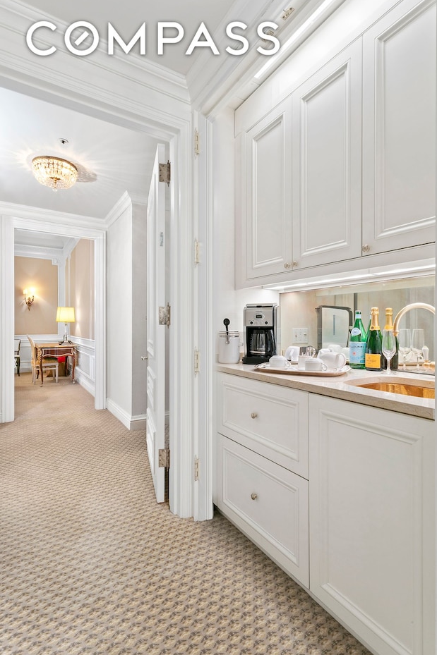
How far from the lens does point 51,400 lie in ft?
17.2

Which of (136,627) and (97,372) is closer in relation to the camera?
(136,627)

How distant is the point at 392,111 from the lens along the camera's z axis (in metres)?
1.24

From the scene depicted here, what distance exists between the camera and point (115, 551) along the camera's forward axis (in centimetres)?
170

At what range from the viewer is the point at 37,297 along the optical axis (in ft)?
26.9

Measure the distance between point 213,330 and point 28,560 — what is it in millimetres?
1440

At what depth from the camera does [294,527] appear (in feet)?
4.60

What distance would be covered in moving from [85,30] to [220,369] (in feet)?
5.71

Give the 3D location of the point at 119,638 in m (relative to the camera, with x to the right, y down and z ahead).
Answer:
(-0.35, 1.09, 1.21)

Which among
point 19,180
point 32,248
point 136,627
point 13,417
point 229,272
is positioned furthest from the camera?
point 32,248

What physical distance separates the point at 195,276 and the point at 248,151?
80 cm

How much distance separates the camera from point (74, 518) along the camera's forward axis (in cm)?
201

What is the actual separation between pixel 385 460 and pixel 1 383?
13.7 ft

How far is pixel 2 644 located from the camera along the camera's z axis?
3.93ft

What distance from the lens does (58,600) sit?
4.57 feet

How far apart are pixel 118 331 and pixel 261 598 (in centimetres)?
331

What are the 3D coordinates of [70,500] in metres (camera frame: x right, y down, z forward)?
(-0.95, 1.11, 2.22)

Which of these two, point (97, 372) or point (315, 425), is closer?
point (315, 425)

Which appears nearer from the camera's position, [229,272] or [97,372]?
[229,272]

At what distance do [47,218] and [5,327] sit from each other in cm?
141

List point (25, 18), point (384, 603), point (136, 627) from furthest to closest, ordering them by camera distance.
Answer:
1. point (25, 18)
2. point (136, 627)
3. point (384, 603)

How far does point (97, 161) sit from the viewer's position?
3062 millimetres

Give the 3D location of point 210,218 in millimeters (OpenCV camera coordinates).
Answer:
(-43, -609, 1936)
